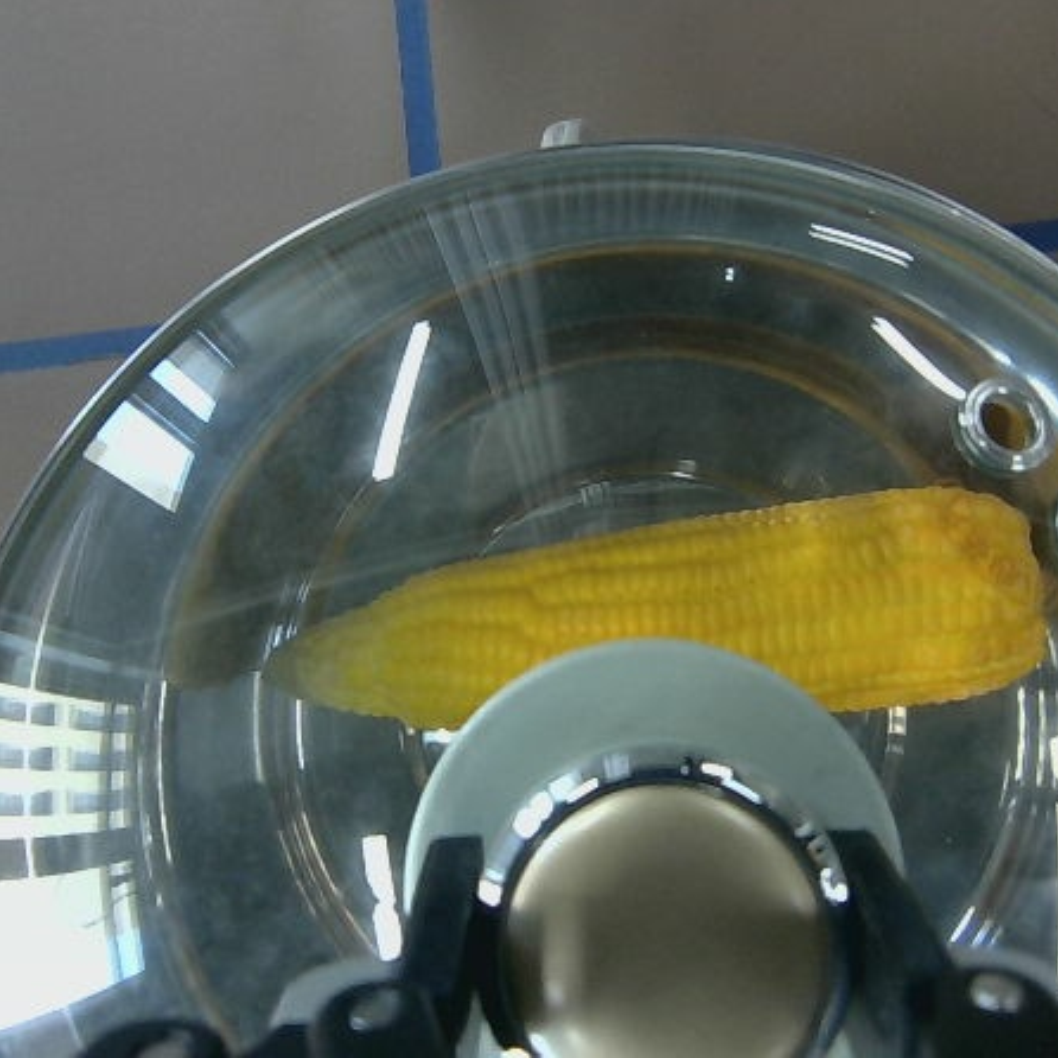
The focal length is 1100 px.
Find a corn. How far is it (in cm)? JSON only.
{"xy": [897, 596], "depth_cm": 23.3}
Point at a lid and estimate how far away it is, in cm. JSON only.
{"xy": [558, 345], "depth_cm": 23.9}
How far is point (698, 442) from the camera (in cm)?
26.9
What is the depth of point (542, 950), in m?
0.128
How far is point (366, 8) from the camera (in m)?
0.354
